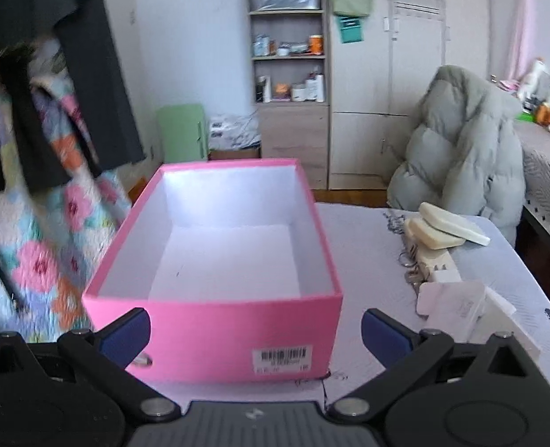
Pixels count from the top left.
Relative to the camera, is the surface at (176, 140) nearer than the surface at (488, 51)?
No.
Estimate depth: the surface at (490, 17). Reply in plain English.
The camera is 1.52 meters from the surface at (490, 17).
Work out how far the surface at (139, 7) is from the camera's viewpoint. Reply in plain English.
Roughly 1.89 meters.
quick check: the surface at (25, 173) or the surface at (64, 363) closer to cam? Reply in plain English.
Closer: the surface at (64, 363)
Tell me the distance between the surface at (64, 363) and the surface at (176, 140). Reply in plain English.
About 2.58 meters.
